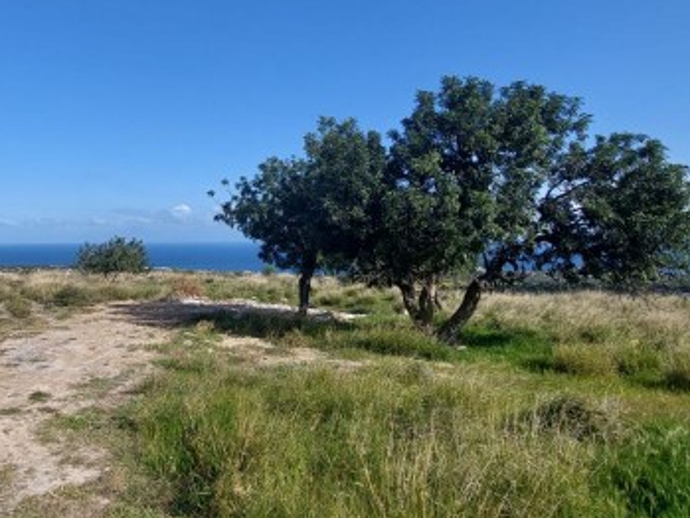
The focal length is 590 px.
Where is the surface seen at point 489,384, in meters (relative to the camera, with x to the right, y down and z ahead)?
(1.93, 1.72, 9.11)

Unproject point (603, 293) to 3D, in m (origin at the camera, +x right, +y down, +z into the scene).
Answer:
(11.61, 1.39, 30.18)

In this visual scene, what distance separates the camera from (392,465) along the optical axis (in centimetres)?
463

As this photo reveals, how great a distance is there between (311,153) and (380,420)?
34.9 ft

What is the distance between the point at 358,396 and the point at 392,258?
7086 mm

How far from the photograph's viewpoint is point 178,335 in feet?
48.1

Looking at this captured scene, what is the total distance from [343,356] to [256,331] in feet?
12.5

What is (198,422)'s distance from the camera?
6680 mm

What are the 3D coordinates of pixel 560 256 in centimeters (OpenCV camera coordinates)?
(503, -16, 1543)

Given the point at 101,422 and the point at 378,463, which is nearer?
the point at 378,463

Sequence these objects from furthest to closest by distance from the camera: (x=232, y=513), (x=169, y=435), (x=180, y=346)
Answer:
1. (x=180, y=346)
2. (x=169, y=435)
3. (x=232, y=513)

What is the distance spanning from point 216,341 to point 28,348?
422 cm

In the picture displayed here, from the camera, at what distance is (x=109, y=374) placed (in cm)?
1014

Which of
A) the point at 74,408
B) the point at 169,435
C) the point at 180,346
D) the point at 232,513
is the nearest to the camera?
the point at 232,513

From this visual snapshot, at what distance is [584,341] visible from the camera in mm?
16061

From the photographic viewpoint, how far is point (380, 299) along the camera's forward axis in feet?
92.6

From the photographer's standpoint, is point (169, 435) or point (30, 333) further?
point (30, 333)

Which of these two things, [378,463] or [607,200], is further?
[607,200]

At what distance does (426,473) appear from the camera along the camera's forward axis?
4.32m

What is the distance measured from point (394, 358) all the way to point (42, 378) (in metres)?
6.63

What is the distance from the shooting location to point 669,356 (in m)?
12.4

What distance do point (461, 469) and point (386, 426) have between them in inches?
90.0

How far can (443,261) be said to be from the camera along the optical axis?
1410 centimetres
